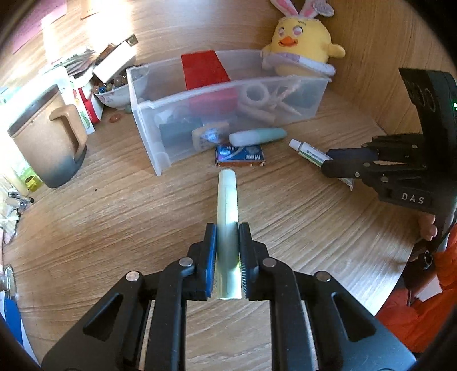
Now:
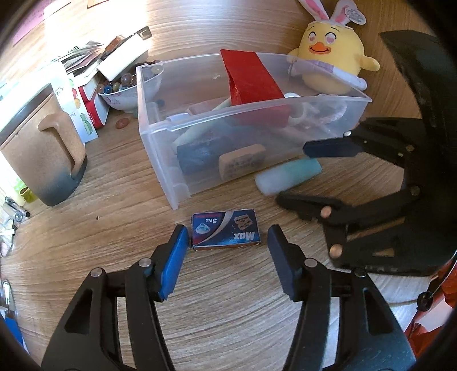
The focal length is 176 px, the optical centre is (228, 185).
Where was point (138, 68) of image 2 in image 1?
[127, 70]
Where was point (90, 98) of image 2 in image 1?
[87, 97]
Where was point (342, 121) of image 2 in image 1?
[301, 99]
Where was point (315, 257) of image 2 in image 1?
[276, 207]
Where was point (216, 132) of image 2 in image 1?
[185, 109]
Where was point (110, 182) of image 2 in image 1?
[106, 162]
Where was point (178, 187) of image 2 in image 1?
[161, 155]
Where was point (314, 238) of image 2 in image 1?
[274, 192]
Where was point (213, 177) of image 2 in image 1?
[188, 148]
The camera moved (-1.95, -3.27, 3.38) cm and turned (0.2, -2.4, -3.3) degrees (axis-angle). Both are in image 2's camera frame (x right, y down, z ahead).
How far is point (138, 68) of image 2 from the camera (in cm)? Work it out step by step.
Match in image 1: (127, 70)
Lens distortion: too large to triangulate
Depth by eye ≈ 15.3 cm
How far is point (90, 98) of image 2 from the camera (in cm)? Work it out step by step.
Match in image 1: (87, 97)
Lens distortion: too large to triangulate
Depth by eye ≈ 15.9 cm
